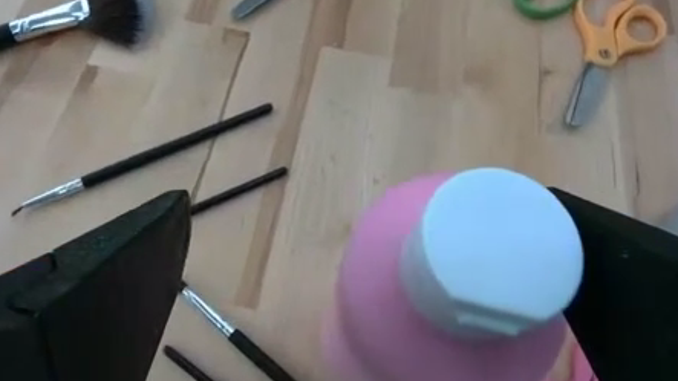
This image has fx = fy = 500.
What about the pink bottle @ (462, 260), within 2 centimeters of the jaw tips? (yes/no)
no

